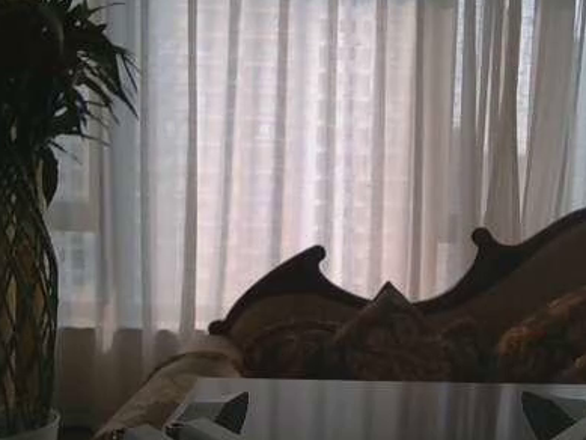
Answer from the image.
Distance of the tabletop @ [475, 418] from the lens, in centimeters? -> Depth: 58.7 centimeters.
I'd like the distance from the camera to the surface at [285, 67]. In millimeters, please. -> 2522 millimeters from the camera.
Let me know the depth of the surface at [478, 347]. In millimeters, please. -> The camera is 1721 millimeters from the surface at [478, 347].
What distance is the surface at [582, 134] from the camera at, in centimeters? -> About 251.5 centimeters from the camera.
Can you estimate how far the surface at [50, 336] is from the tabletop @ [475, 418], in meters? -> Close to 1.639 meters.
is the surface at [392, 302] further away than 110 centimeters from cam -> yes
